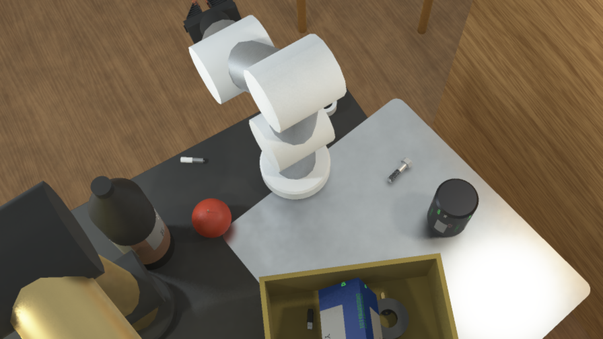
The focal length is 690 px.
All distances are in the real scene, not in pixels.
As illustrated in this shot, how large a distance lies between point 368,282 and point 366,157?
249 millimetres

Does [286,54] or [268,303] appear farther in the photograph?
[268,303]

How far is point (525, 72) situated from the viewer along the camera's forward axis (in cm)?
145.3

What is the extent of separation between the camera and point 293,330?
1.20 meters

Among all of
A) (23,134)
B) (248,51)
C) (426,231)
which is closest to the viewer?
(248,51)

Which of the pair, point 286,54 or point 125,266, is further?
point 125,266

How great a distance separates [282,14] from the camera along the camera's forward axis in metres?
2.23

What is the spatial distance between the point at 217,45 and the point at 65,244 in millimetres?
536

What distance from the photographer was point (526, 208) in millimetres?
1769

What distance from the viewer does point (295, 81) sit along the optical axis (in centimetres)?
93.6

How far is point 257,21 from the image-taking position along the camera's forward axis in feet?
3.49

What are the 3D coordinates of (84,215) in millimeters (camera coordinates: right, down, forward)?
(-411, 87, 1302)

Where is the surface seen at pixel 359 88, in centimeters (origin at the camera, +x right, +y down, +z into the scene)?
(17.7, -24.9, 211.7)

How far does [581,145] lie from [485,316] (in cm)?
43.9

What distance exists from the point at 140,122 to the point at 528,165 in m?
1.13

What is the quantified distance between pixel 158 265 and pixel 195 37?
41.3 centimetres

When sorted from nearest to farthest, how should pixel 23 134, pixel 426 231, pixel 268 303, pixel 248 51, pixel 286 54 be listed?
pixel 286 54 → pixel 248 51 → pixel 268 303 → pixel 426 231 → pixel 23 134

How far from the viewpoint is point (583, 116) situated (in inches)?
52.85

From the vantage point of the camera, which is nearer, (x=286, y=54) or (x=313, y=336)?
(x=286, y=54)

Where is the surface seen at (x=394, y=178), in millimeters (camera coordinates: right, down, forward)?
(176, 17, 1301)

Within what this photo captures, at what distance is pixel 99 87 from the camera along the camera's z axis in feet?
7.04

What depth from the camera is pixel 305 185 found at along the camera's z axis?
127.3 centimetres

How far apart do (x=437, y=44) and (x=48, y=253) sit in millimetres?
1776
